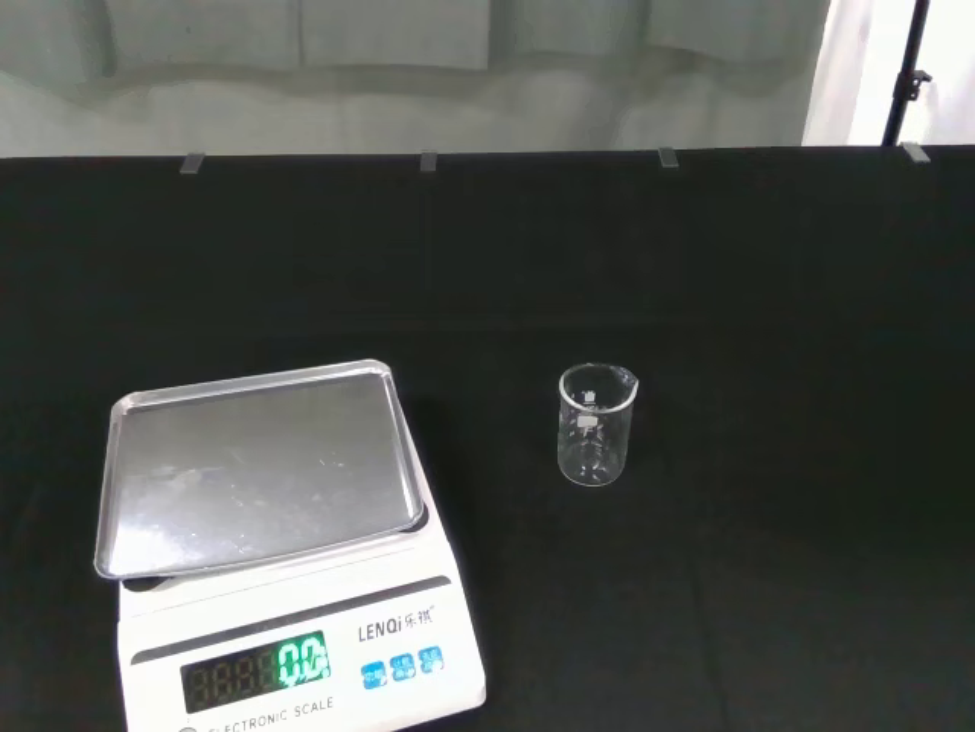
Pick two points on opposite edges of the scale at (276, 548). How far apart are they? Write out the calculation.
Physical size ≈ 18.4 cm
Opposite edges: (119, 581), (445, 535)
Apparent size = √((445 - 119)² + (581 - 535)²) = 329 px
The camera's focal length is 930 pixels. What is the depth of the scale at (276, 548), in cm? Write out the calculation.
Depth = focal length × physical size / apparent size = 930 × 18.4 / 329 = 52.0 cm
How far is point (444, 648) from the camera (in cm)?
52.4
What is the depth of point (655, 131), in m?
1.418
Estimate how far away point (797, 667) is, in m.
0.563
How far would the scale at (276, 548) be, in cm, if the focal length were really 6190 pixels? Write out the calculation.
Depth = focal length × physical size / apparent size = 6190 × 18.4 / 329 = 346.2 cm
